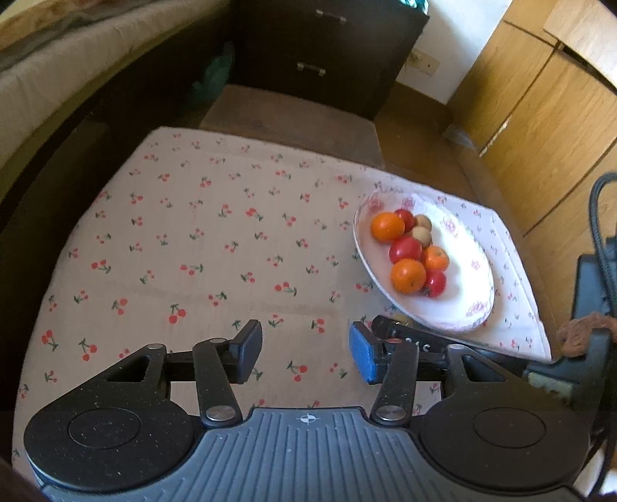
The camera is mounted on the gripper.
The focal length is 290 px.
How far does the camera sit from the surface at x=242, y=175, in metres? 0.317 m.
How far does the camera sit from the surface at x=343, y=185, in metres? 0.356 m.
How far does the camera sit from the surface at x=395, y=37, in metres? 0.669 m.
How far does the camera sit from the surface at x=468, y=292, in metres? 0.299 m.
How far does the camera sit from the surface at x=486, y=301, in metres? 0.276 m.
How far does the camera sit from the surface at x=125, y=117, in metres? 0.292 m.
